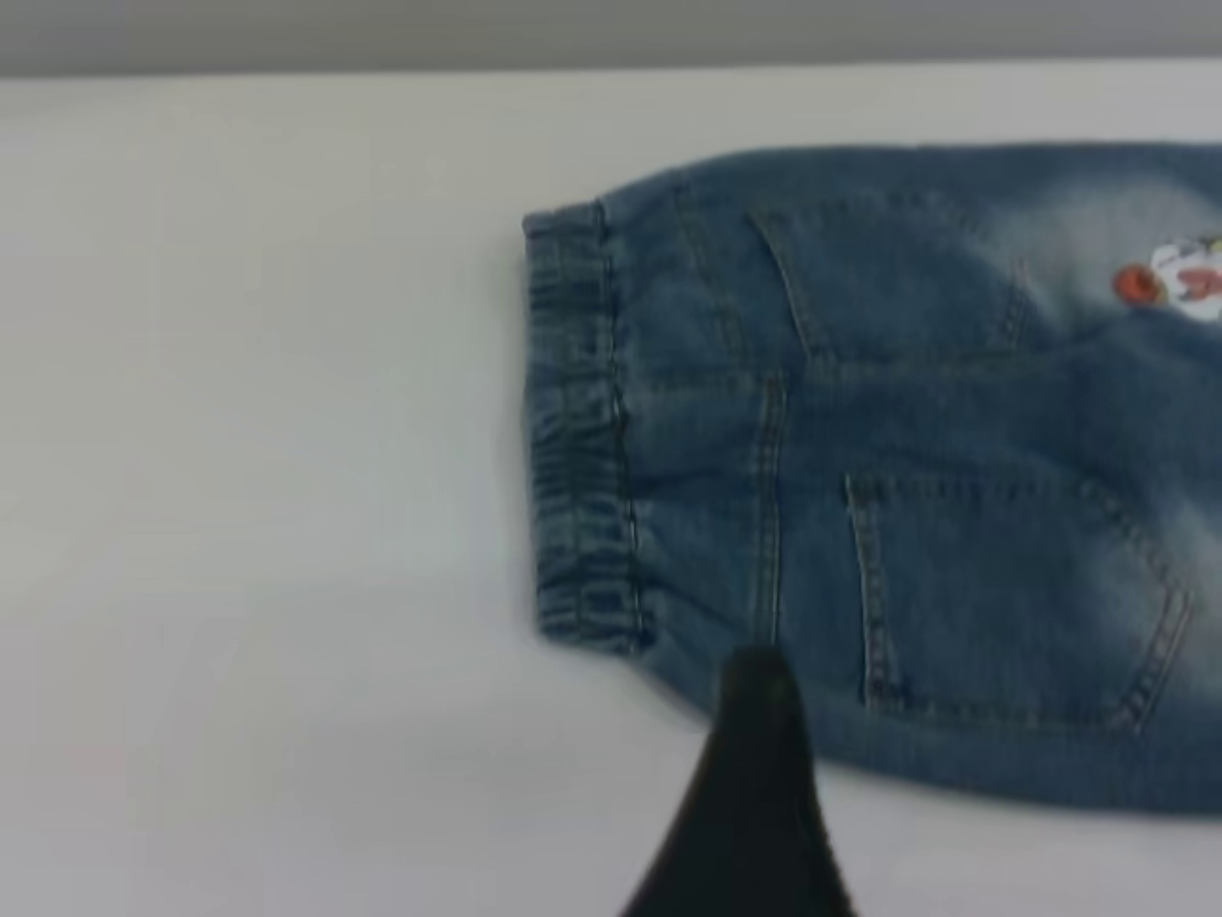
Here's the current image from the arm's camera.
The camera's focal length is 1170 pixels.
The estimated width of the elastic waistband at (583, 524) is 4.3 centimeters.
